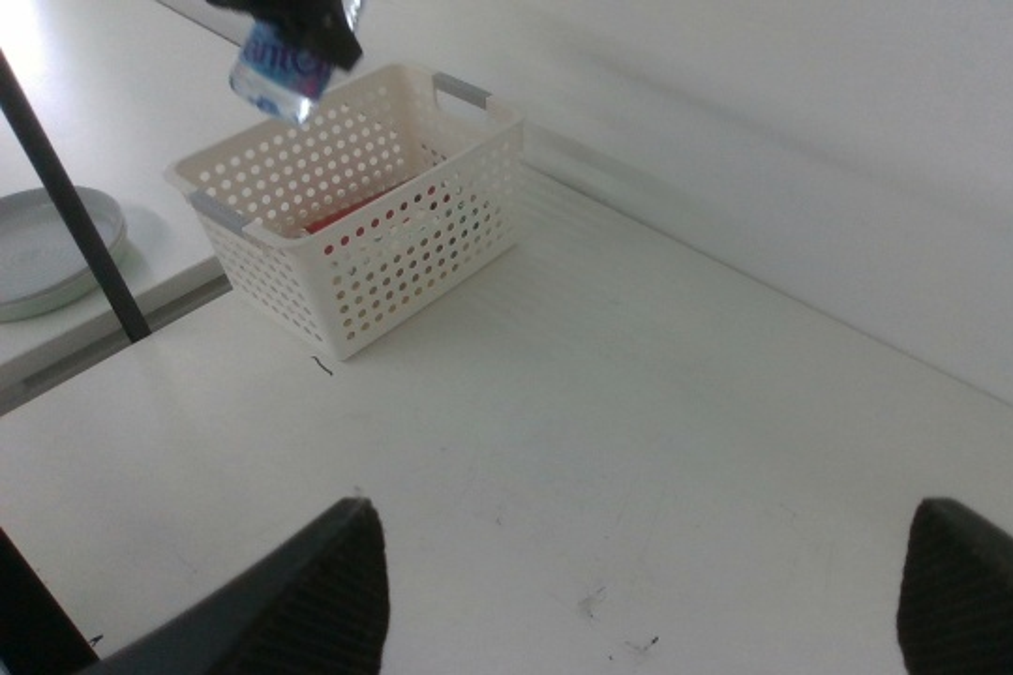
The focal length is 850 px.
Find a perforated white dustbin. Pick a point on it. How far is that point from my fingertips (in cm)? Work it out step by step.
Where the fingertips would meet: at (646, 563), depth ~ 11.9 cm
Perforated white dustbin: at (357, 214), depth ~ 66.2 cm
Ahead = object depth - fingertip depth = 66.2 - 11.9 = 54.3 cm
Right of the fingertips ~ -19.5 cm
Down from the fingertips ~ -12.7 cm
Total distance = sqrt(ahead**2 + right**2 + down**2) = sqrt(54.3**2 + (-19.5)**2 + (-12.7)**2) = 59.1 cm
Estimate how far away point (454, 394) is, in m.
0.731
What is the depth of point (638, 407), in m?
0.721
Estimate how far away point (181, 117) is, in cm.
105.2
